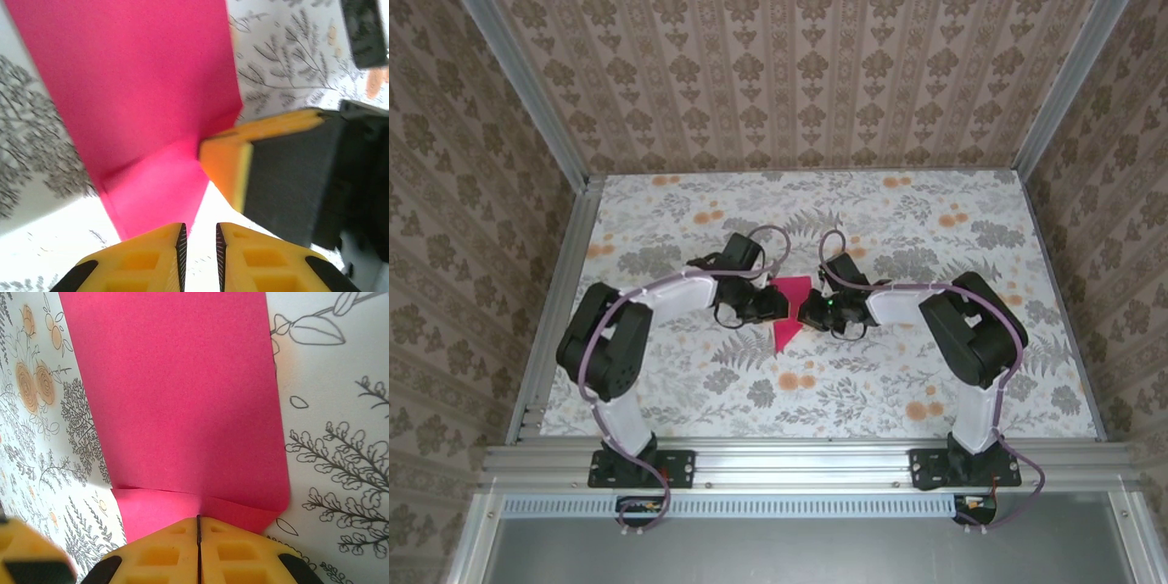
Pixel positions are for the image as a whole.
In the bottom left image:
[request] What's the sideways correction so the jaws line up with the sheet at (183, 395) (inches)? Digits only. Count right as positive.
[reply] -0.2
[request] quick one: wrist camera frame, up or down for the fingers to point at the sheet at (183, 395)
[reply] up
